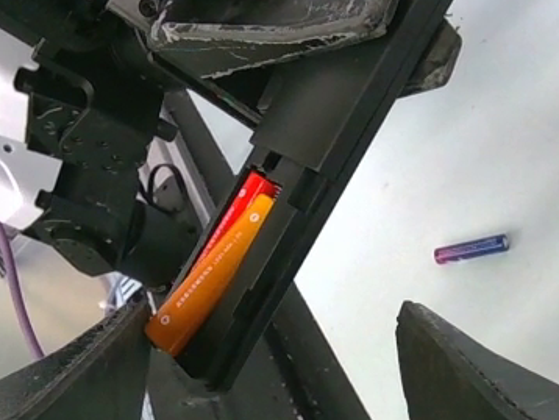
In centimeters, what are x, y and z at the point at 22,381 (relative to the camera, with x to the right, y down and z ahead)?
(-4.0, 2.7, 9.4)

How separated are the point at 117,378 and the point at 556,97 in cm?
34.4

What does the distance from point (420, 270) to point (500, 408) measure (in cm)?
30.8

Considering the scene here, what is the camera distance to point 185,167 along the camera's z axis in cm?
61.0

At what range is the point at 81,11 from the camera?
25.9 centimetres

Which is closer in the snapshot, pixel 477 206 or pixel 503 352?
pixel 503 352

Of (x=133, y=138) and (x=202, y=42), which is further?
(x=133, y=138)

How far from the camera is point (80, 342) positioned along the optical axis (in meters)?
0.113

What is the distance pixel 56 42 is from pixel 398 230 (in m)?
0.241

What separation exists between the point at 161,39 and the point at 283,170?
6.4 cm

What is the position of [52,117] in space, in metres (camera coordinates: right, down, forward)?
(-0.114, -0.046, 0.307)

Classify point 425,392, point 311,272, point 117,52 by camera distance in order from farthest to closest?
point 311,272 → point 117,52 → point 425,392

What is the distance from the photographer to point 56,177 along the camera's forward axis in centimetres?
41.4

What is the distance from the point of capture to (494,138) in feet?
1.290

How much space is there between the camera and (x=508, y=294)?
0.340 m

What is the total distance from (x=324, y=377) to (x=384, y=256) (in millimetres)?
90

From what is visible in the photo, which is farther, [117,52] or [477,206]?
[477,206]

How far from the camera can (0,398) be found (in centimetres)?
8.6

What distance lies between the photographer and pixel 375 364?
1.230 feet

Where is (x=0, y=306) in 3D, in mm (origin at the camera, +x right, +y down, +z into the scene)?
(-352, 122, 761)

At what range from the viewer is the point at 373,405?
0.362 metres

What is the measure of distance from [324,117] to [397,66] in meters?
0.019

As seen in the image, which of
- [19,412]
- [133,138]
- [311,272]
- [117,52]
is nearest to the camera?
[19,412]
